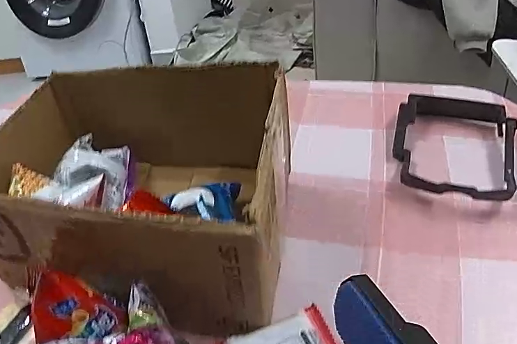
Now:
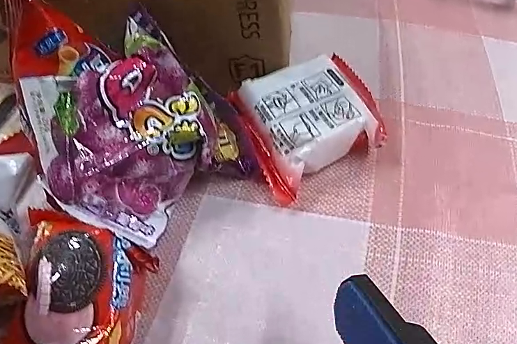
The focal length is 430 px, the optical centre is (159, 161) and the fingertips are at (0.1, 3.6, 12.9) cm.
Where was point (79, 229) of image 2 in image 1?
out of view
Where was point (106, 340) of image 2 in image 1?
out of view
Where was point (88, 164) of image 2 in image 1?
out of view
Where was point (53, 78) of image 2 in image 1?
[68, 341]
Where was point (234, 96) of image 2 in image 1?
out of view
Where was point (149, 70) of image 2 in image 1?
out of view
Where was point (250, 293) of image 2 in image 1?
out of view
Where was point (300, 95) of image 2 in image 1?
out of view
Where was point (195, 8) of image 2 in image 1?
[190, 282]
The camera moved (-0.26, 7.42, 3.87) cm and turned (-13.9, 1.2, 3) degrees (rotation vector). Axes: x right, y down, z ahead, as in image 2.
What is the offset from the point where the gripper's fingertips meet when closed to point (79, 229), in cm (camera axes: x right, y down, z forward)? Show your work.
Match in image 1: out of view, so can't triangulate
Depth ≈ 14.6 cm
Right of the camera = (x − centre x) × depth / focal length = (79 − 159) × 14.6 / 430 = -2.7 cm
Down from the camera = (y − centre y) × depth / focal length = (229 − 161) × 14.6 / 430 = 2.3 cm
Offset = (right, down, depth) − fingertips = (-2.7, 2.3, 14.6) − (0.1, 3.6, 12.9) = (-2.8, -1.3, 1.7) cm
Between the fingers? no
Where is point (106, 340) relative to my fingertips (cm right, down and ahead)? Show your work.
Match in image 1: out of view, so can't triangulate
Depth ≈ 12.7 cm
Right of the camera ≈ -1.7 cm
Down from the camera ≈ 5.7 cm
Offset = (right, down, depth) − fingertips = (-1.7, 5.7, 12.7) − (0.1, 3.6, 12.9) = (-1.8, 2.1, -0.2) cm
Between the fingers? no
